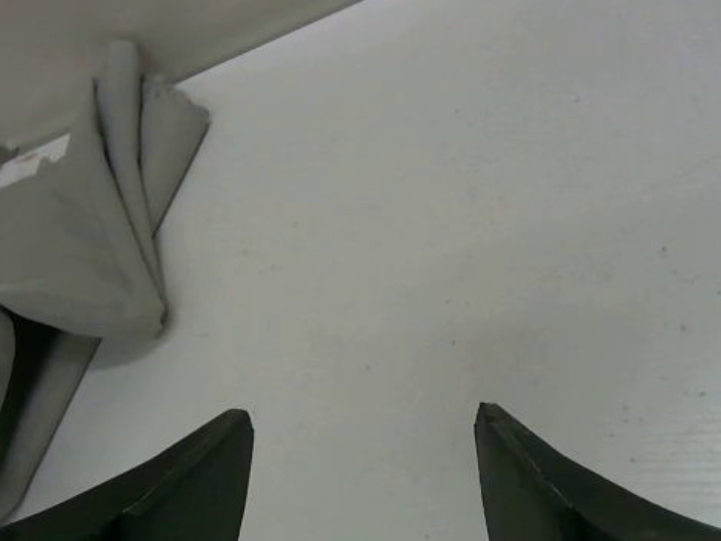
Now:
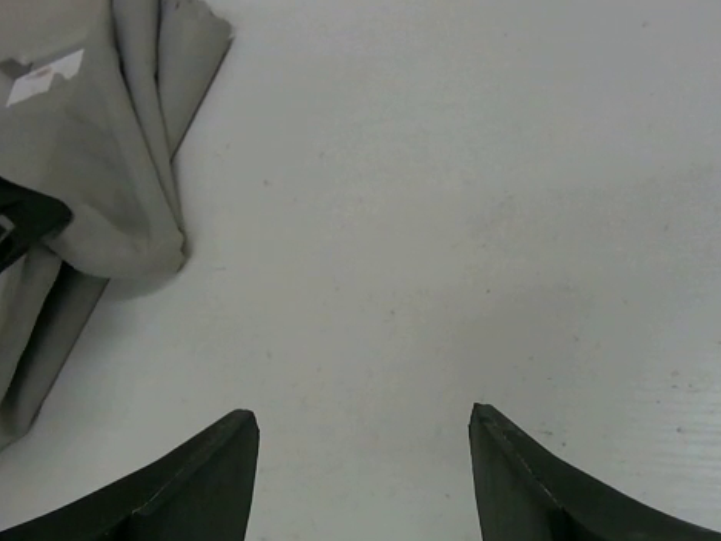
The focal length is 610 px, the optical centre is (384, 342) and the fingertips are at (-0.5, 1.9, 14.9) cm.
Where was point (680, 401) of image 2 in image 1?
[631, 434]
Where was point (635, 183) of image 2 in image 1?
[579, 238]
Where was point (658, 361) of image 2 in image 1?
[610, 398]
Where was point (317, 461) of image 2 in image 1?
[303, 513]
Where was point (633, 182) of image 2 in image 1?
[577, 237]
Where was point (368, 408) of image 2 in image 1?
[348, 459]
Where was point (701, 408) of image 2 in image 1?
[650, 438]
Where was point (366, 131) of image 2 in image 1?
[336, 202]
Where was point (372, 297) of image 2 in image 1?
[348, 353]
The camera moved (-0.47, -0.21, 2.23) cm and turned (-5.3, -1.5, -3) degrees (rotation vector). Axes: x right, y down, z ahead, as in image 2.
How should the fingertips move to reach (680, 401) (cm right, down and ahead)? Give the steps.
Match in image 1: (631, 434)
Lens distortion: small
With the camera's turn undone = (631, 434) rotated by (5.3, 1.5, 3) degrees = (643, 391)
Shift in x = 643 - 680 = -37 px
Pixels from centre = 643 - 384 = 259 px
Depth = (focal length × move right - pixels from centre × move ahead) / shift = (610 × (-0.47) - 259 × 2.23) / (-37) = (-286.7 - 577.57) / (-37) = -864.27 / (-37) = 23.4 cm
Right of the camera = (x - centre x) × depth / focal length = (680 - 384) × 23.4 / 610 = 11.4 cm
Down from the camera = (y - centre y) × depth / focal length = (401 - 342) × 23.4 / 610 = 2.3 cm
From the fingertips = (right, down, depth) - fingertips = (11.4, 2.3, 23.4) - (-0.5, 1.9, 14.9) = (11.9, 0.4, 8.5) cm
Would closing now pinch that exact spot? no
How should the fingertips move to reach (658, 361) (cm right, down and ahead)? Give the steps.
Match in image 1: (610, 398)
Lens distortion: small
With the camera's turn undone = (610, 398) rotated by (5.3, 1.5, 3) degrees = (625, 354)
Shift in x = 625 - 658 = -33 px
Pixels from centre = 625 - 384 = 241 px
Depth = (focal length × move right - pixels from centre × move ahead) / shift = (610 × (-0.47) - 241 × 2.23) / (-33) = (-286.7 - 537.43) / (-33) = -824.13 / (-33) = 25.0 cm
Right of the camera = (x - centre x) × depth / focal length = (658 - 384) × 25.0 / 610 = 11.2 cm
Down from the camera = (y - centre y) × depth / focal length = (361 - 342) × 25.0 / 610 = 0.8 cm
From the fingertips = (right, down, depth) - fingertips = (11.2, 0.8, 25.0) - (-0.5, 1.9, 14.9) = (11.7, -1.1, 10.1) cm
Would closing now pinch that exact spot? no
